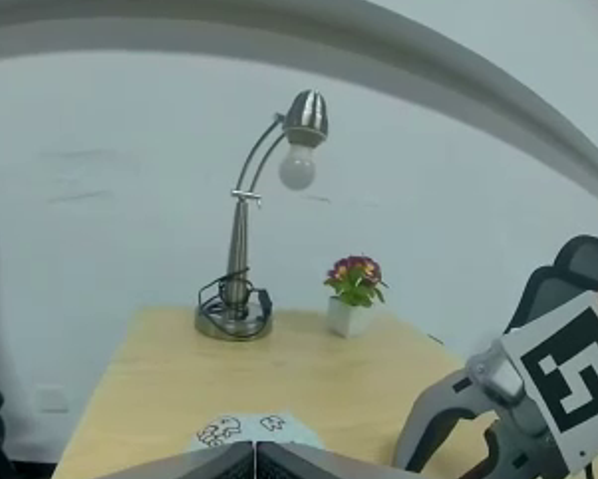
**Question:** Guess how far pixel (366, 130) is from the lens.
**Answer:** 34.8 inches

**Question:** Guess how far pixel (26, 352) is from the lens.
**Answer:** 23.7 inches

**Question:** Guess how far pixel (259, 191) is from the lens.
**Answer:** 31.2 inches

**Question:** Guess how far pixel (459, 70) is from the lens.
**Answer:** 36.8 inches

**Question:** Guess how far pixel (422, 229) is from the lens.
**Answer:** 39.8 inches

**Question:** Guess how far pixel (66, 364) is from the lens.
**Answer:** 25.6 inches

